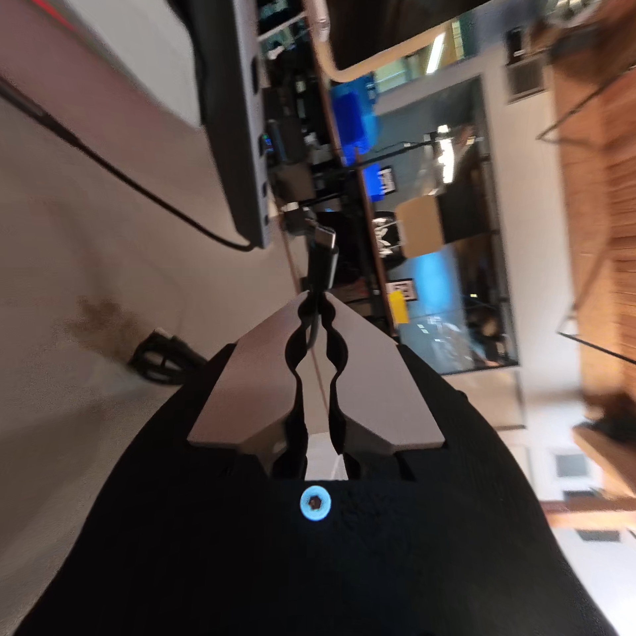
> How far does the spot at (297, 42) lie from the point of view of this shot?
Roughly 1.67 meters
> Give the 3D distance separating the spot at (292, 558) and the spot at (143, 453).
Roughly 0.04 meters
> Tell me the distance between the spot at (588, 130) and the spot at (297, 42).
Roughly 3.40 meters
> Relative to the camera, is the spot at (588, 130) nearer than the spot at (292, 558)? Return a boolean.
False
